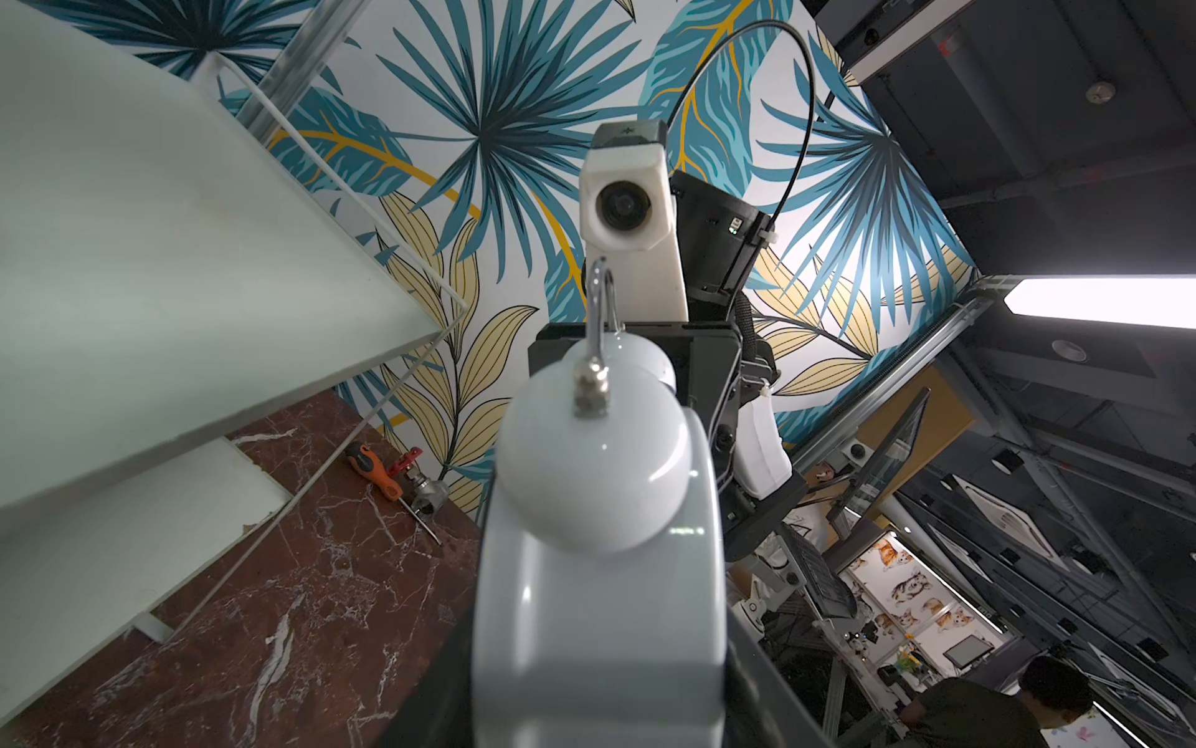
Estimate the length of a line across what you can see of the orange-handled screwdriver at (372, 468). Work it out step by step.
Physical size ≈ 10.1 cm
Opposite edges: (348, 447), (402, 495)
Size in the image = sqrt((402 - 348)^2 + (495 - 447)^2) = 72 px
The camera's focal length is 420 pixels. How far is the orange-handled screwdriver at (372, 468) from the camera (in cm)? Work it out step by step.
Depth = focal length * physical size / size in the image = 420 * 10.1 / 72 = 58.9 cm
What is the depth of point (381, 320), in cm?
23.7
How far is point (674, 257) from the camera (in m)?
0.18
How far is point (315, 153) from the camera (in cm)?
64.9
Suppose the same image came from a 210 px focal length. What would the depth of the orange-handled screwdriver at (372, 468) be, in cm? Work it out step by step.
Depth = focal length * physical size / size in the image = 210 * 10.1 / 72 = 29.5 cm
